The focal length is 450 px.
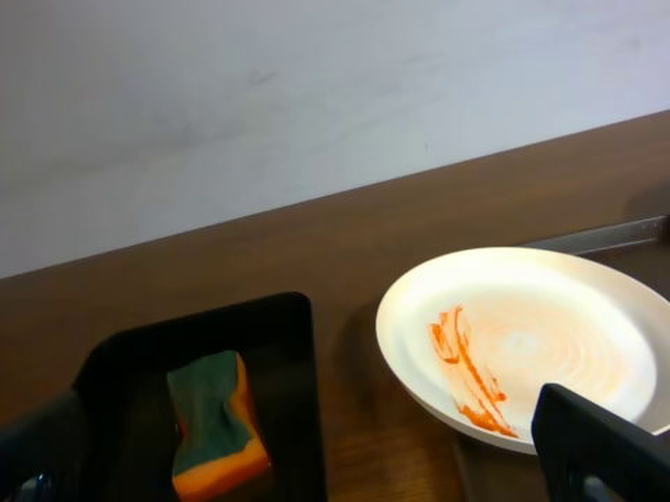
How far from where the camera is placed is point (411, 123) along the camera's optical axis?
1.914ft

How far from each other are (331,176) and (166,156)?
0.21 metres

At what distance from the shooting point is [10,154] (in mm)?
550

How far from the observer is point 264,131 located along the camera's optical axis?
570 millimetres

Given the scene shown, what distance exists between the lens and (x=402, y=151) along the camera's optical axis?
23.64 inches

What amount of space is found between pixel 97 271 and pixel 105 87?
236 mm

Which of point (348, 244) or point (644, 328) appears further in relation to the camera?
point (348, 244)

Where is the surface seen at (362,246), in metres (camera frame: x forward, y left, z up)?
(0.486, -0.028, 0.005)

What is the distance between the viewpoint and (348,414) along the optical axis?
0.31m

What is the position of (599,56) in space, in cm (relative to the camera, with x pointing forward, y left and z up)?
(56.5, -32.3, 23.8)

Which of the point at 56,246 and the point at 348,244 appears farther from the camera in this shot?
the point at 56,246

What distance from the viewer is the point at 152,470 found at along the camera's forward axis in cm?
29.8

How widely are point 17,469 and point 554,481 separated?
9.7cm

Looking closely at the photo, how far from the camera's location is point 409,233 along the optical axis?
19.11 inches

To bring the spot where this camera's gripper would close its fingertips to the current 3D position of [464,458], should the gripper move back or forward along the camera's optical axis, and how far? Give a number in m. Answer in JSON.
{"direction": "forward", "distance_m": 0.165}

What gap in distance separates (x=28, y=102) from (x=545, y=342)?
602mm

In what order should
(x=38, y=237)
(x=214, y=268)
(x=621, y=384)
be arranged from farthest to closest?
(x=38, y=237)
(x=214, y=268)
(x=621, y=384)

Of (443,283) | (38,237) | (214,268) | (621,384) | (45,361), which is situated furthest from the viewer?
(38,237)

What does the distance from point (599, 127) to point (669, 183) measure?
0.580 feet

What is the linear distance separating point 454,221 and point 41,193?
1.725 feet

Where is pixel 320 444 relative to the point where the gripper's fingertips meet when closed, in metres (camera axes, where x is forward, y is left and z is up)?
(0.174, 0.003, -0.081)

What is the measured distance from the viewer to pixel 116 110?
0.54 meters

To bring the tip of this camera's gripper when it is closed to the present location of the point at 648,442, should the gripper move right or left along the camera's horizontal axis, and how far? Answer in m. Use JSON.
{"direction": "right", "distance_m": 0.054}

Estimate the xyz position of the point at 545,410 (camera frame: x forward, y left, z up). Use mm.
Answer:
(92, -42, -32)

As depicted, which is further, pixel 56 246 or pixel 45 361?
pixel 56 246

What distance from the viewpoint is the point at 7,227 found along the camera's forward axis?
0.60 metres

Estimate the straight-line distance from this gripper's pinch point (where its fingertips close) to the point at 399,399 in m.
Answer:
0.23
